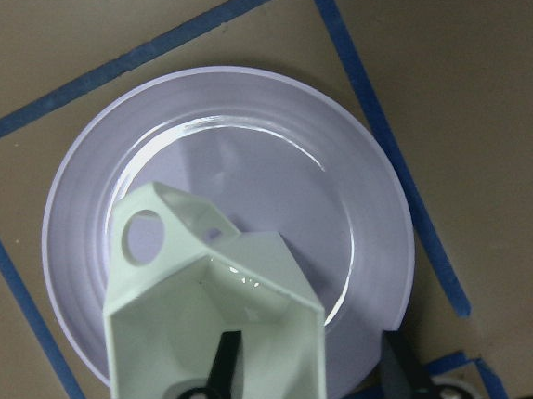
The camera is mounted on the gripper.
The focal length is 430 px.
[INFO] gap fingertips the plate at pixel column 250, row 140: 12.5 centimeters
